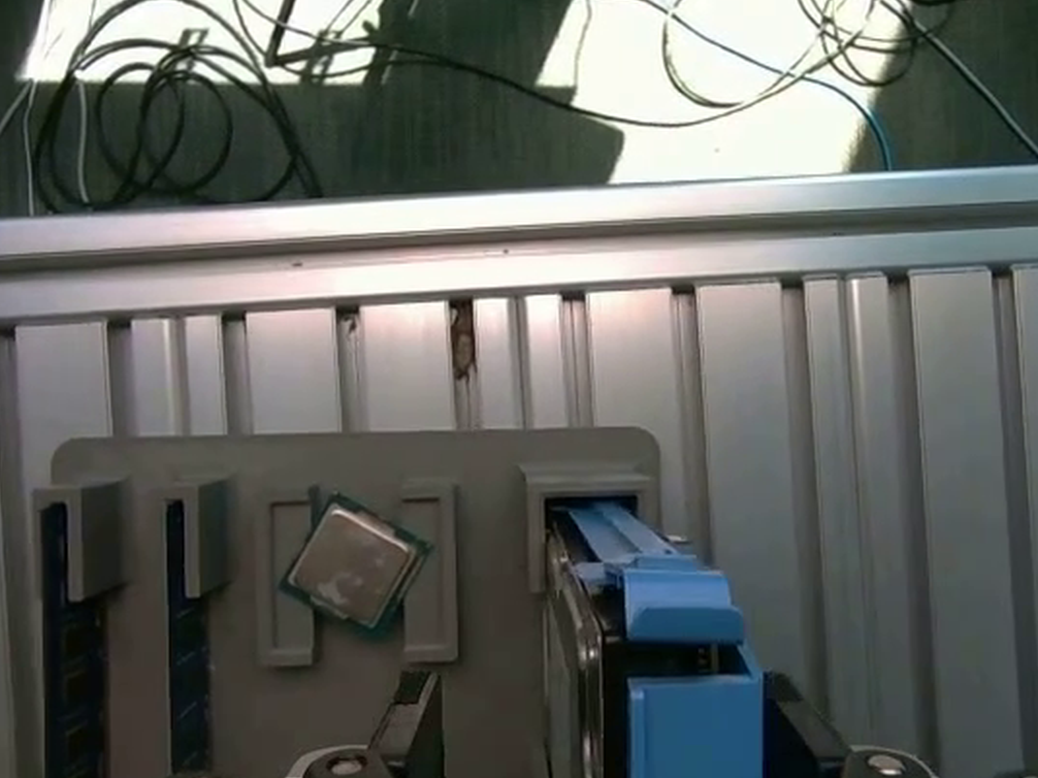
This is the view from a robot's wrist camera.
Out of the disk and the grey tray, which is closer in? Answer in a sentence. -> In the depth comparison of the disk and the grey tray, the closer one is the disk.
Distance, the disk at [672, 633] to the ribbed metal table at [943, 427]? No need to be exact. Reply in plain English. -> Straight-line distance, the disk to the ribbed metal table: 21 centimeters.
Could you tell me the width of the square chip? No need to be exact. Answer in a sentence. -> To grasp the square chip, the gripper must open about 4 centimeters.
